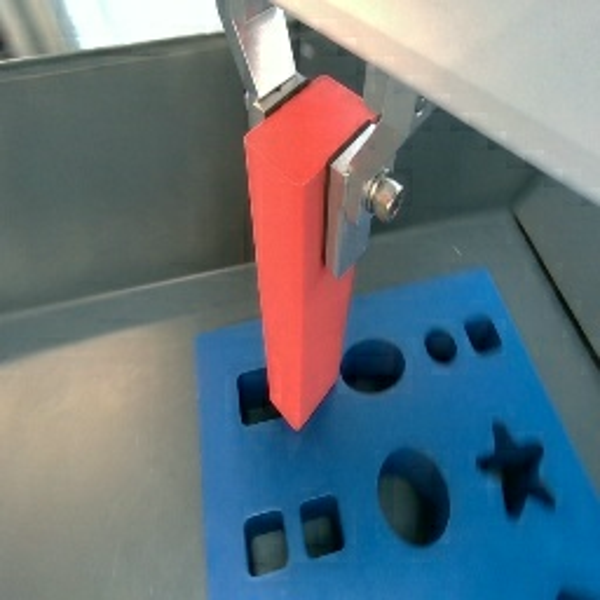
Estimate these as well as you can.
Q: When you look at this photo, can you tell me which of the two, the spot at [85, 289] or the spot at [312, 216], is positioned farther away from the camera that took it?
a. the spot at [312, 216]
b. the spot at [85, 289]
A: b
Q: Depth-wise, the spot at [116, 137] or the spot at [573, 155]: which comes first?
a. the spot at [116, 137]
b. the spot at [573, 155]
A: b
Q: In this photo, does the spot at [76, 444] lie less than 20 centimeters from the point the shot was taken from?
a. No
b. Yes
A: a
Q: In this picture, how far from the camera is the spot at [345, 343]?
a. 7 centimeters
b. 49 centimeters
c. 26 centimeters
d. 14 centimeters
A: c
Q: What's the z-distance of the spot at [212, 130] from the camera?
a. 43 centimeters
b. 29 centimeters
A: b
